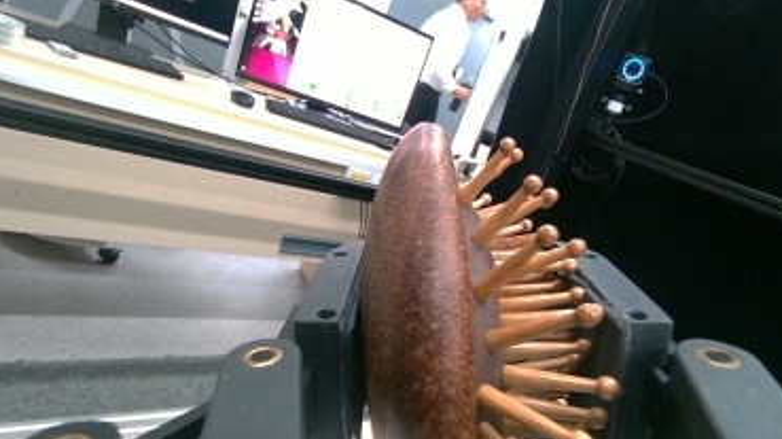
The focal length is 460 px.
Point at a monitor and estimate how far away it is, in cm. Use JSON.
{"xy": [325, 49], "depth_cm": 153.4}
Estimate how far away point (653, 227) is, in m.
1.244
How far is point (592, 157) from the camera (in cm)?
137.2
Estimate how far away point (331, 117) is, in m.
1.606
